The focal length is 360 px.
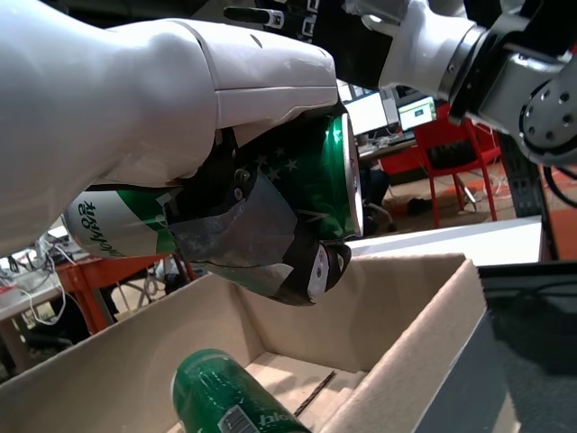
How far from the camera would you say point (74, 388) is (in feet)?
0.78

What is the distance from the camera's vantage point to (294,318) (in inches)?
11.75

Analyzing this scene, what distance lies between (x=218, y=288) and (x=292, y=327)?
7.8 cm

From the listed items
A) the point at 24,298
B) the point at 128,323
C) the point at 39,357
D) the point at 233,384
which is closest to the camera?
the point at 233,384

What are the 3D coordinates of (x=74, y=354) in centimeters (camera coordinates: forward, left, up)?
(24.1, 15.1, -9.4)

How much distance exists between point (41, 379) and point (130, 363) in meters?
0.06

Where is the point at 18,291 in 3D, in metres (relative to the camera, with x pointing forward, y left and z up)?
(1.200, 0.940, -0.253)

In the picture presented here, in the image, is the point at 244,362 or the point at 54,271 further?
the point at 54,271

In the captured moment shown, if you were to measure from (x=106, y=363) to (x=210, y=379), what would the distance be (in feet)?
0.29

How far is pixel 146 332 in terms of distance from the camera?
27.8cm

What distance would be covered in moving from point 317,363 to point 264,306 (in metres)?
0.07

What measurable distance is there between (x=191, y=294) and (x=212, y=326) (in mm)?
36

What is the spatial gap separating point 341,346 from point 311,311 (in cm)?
3.4

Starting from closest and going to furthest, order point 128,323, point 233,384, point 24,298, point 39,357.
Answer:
point 233,384 < point 128,323 < point 24,298 < point 39,357

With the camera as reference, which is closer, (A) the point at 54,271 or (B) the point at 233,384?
(B) the point at 233,384

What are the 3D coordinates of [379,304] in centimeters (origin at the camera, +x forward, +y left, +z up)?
(23.5, -5.5, -5.7)

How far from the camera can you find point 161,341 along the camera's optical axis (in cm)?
28.6

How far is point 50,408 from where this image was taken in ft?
0.75

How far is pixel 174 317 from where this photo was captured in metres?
0.30

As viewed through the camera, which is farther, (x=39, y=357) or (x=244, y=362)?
(x=39, y=357)

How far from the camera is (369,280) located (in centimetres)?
23.4

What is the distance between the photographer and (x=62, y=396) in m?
0.23

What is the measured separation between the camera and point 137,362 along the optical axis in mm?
270
